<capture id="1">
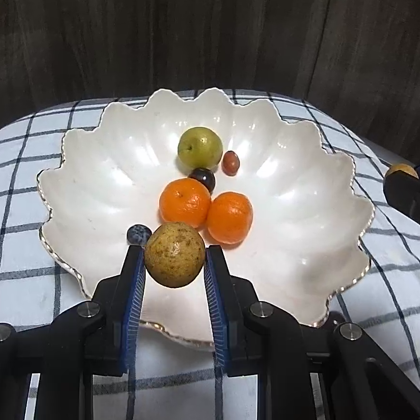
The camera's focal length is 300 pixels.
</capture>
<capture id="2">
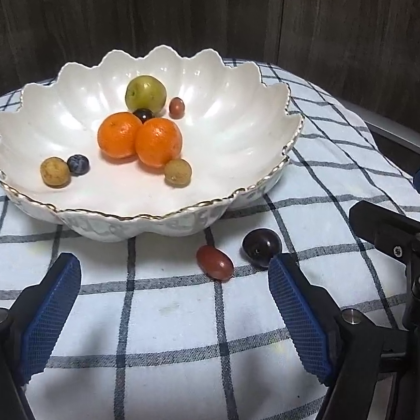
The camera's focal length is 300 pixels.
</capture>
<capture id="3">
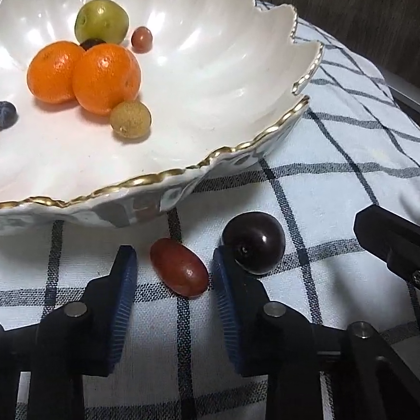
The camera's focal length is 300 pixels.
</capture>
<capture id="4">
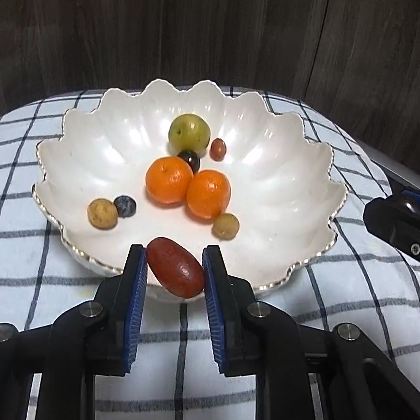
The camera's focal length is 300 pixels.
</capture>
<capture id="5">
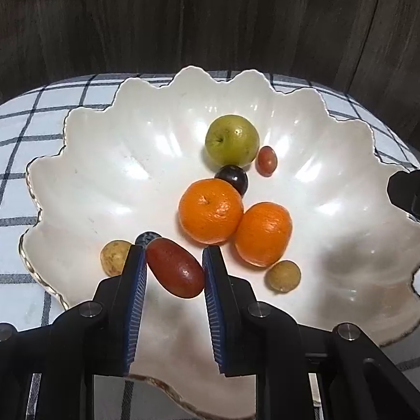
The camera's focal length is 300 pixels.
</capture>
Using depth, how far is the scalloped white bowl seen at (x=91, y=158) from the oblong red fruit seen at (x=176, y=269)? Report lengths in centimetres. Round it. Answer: 15 centimetres
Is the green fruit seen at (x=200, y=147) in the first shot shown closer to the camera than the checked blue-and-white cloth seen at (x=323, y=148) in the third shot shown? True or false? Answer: false
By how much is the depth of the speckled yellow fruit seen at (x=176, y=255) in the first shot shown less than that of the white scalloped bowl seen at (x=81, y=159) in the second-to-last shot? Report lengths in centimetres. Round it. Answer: 19 centimetres
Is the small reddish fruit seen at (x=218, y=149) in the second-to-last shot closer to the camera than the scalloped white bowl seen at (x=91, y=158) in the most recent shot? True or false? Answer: false
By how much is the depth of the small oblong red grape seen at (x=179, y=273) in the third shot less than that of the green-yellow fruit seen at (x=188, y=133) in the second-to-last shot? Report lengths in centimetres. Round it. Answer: 21 centimetres
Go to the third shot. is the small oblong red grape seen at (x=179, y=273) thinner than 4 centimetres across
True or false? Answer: true
